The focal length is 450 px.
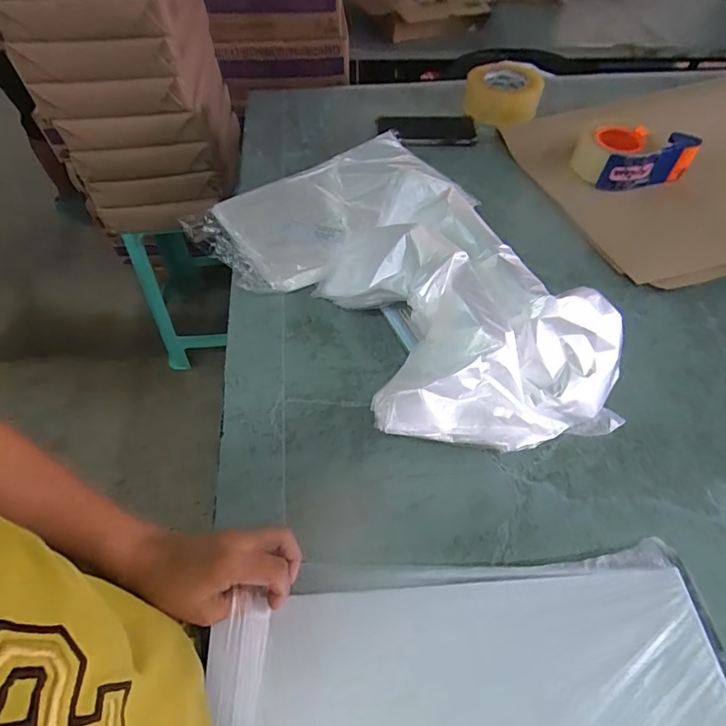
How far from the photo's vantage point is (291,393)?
0.49 m

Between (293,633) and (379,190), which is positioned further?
(379,190)

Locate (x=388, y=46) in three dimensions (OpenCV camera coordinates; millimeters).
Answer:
(80, -978, 1394)

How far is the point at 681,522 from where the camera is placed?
0.42 meters

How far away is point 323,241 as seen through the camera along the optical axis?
62.5cm

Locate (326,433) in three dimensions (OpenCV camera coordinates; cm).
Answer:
(-3.7, 7.2, 46.5)

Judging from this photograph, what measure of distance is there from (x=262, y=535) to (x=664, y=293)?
1.895ft

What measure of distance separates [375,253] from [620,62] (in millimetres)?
1518

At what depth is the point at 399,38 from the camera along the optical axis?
1.36 metres

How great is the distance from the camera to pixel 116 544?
328 mm

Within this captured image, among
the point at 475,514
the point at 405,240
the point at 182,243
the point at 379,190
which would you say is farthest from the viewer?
the point at 182,243

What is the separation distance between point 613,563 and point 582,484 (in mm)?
79

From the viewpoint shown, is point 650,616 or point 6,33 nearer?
point 650,616

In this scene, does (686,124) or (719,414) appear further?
(686,124)

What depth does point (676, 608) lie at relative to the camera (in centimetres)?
35.7

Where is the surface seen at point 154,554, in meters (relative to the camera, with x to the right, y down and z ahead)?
(-0.152, 0.140, 0.330)

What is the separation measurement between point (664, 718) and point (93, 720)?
36.5 cm

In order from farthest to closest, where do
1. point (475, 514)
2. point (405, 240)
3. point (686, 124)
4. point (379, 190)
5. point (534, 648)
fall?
point (686, 124), point (379, 190), point (405, 240), point (475, 514), point (534, 648)

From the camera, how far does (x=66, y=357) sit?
1.70 metres

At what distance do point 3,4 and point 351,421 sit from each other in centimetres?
99.7

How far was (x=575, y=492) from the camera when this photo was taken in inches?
16.97

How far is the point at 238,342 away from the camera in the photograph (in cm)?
53.1

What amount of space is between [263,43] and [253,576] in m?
1.42
